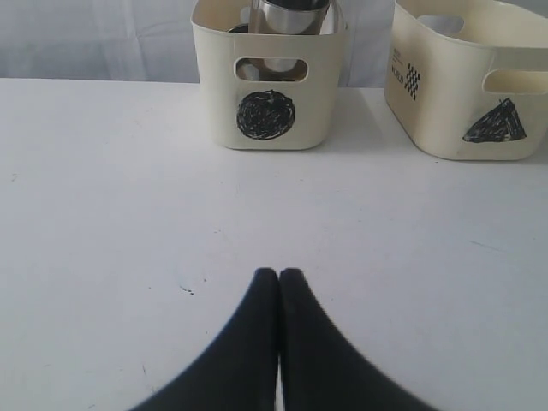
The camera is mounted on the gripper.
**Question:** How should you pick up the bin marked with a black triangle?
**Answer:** Grip it securely by the rim or a handle cutout and keep it level as you lift.

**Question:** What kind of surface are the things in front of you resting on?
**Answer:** A white, lightly marked tabletop

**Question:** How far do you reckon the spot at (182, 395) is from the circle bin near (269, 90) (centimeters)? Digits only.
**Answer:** 42.3

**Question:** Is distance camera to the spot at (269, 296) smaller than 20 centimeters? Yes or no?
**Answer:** Yes

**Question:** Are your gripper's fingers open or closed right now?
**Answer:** Closed, or nearly so

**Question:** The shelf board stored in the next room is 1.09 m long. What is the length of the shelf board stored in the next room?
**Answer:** 1.09 m

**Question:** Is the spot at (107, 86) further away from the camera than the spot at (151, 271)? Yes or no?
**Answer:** Yes

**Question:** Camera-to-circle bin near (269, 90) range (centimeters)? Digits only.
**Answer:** 46.3

